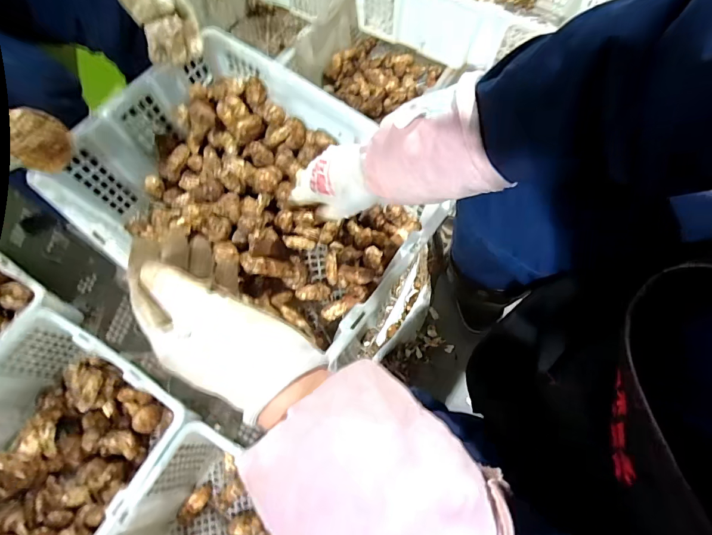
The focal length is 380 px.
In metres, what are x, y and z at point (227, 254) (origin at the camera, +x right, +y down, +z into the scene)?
(-0.182, -0.019, 0.537)

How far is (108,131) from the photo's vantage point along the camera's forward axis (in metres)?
0.544

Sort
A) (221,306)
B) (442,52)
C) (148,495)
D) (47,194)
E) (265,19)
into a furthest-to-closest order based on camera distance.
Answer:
(265,19) → (442,52) → (148,495) → (47,194) → (221,306)

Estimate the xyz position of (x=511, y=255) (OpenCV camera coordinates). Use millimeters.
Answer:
(181, -14, 441)

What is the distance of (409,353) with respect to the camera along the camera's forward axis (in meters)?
0.812

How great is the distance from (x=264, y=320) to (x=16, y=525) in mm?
809

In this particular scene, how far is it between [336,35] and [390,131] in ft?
2.675

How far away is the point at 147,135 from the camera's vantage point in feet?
1.987

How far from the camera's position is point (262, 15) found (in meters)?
1.176

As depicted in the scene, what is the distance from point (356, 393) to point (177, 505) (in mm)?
660

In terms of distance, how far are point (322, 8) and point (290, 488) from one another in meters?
1.036

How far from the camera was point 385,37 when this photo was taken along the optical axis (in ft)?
3.068

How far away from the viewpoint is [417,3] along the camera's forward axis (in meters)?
0.779

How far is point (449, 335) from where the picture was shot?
0.831m

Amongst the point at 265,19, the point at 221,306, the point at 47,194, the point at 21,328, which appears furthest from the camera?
the point at 265,19

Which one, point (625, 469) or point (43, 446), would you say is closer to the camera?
point (625, 469)

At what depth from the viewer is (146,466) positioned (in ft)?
1.979

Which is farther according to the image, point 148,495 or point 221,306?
point 148,495

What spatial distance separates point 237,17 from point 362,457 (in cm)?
135.8

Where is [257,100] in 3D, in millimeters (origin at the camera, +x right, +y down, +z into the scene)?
(-156, -265, 603)

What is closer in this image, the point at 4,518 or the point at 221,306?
the point at 221,306

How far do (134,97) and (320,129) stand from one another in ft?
0.907

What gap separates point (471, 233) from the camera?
47.0 cm
